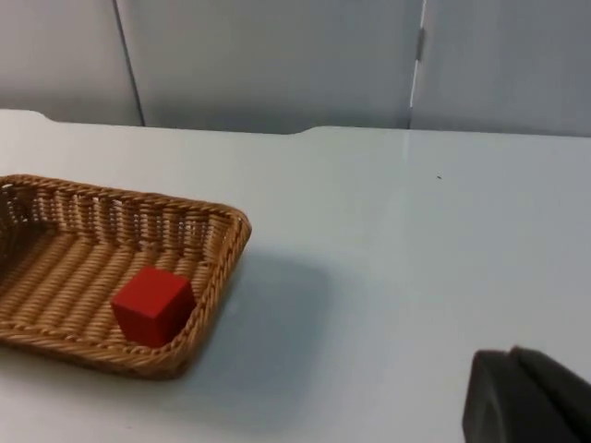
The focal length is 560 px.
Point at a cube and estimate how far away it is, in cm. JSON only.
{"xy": [152, 305], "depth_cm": 47.3}
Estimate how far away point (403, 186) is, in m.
0.70
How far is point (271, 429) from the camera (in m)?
0.46
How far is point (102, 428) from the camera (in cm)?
46.4
